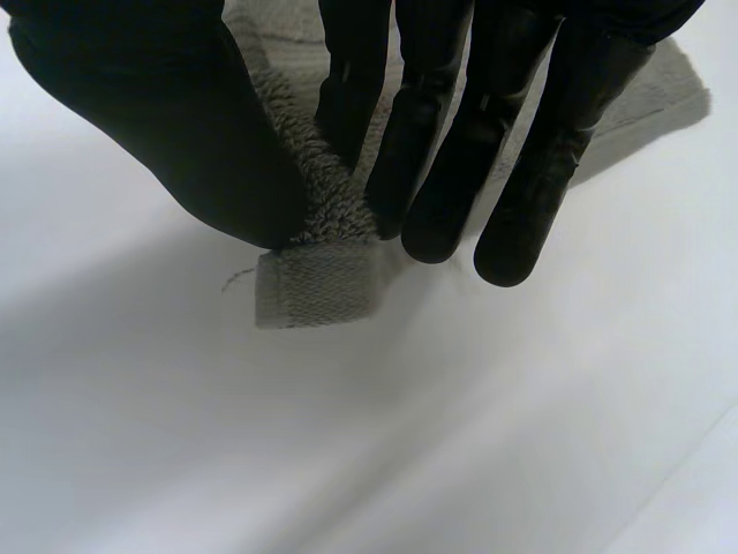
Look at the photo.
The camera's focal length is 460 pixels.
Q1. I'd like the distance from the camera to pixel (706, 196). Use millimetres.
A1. 310 millimetres

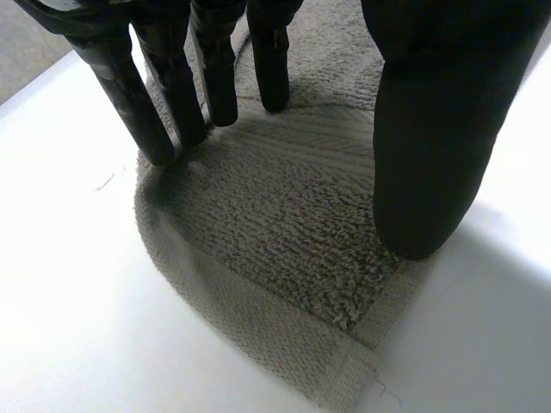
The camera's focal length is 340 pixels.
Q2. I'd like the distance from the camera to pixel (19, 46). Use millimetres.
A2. 596 millimetres

